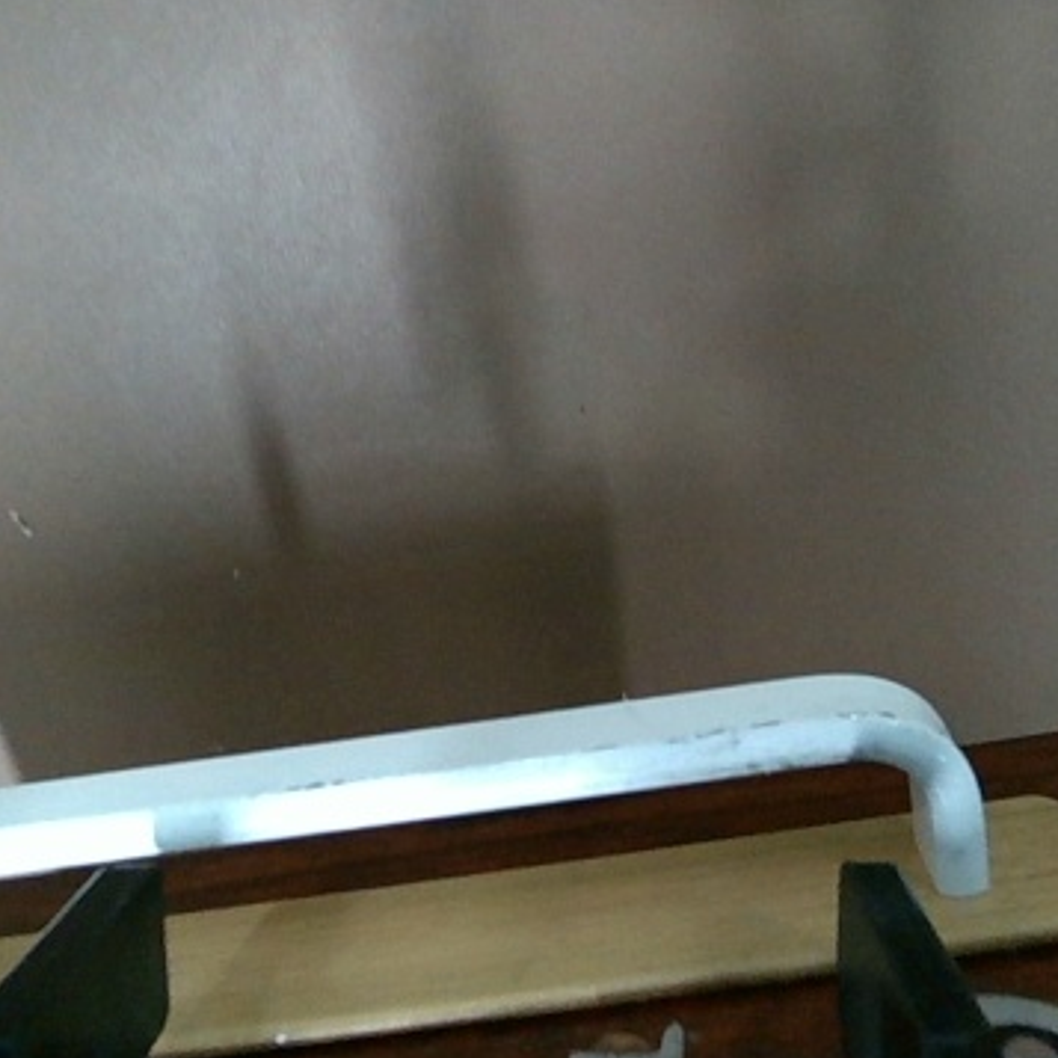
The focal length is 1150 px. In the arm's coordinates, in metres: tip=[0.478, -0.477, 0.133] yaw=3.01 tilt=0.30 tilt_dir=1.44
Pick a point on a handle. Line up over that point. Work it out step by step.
Handle: at (389, 777)
Going straight down, the gripper lands at: (531, 502)
Gap right in the picture ≈ -0.015 m
Gap up in the picture ≈ 0.020 m, after correcting for the viewing angle (in raw pixels, the point is below the landing spot)
Picture right, in the arm's axes = (cos(yaw), sin(yaw)) = (cos(3.01), sin(3.01)) = (-0.991, 0.131)
Picture up, in the arm's axes = (-sin(yaw), cos(yaw)) = (-0.131, -0.991)
Move = gap right * picture right + gap up * picture up = -0.015 * (-0.991, 0.131) + 0.020 * (-0.131, -0.991) = (0.012, -0.022) m
New position = tip + move = (0.478, -0.477) + (0.012, -0.022) = (0.490, -0.499) m
Distance to move = sqrt(0.012^2 + (-0.022)^2) = 0.025 m
Lined up before moving (within 0.02 m)? 0.025 >= 0.02, so no
